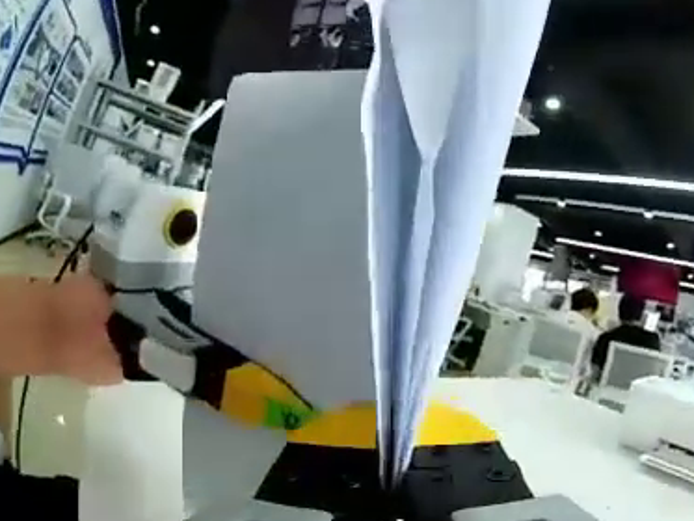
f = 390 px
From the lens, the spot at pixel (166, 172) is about 174.1 inches away.
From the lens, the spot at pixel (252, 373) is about 7.1 inches away.
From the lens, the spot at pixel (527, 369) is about 96.4 inches away.
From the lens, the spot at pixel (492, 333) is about 137.6 inches away.
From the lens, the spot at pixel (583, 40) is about 81.0 inches away.
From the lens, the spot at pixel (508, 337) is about 130.5 inches away.
